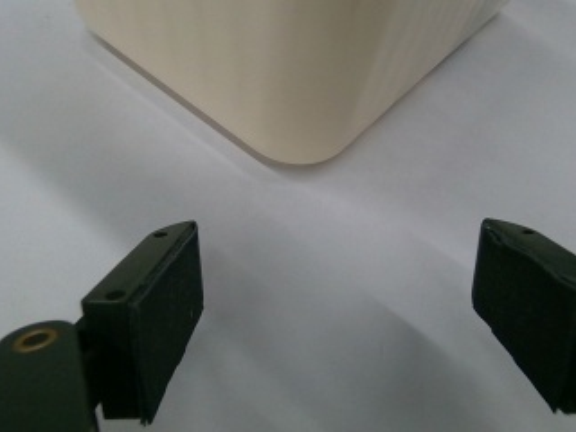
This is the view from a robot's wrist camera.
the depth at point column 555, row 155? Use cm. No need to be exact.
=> Looks like 19 cm.
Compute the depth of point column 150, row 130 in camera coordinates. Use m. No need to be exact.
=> Maybe 0.16 m.
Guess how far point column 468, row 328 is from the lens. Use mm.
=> I'd estimate 132 mm.
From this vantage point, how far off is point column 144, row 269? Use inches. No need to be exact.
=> I'd estimate 3 in.
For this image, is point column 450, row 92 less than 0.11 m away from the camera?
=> no
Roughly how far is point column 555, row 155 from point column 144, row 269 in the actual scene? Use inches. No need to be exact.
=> Straight line: 8 in.
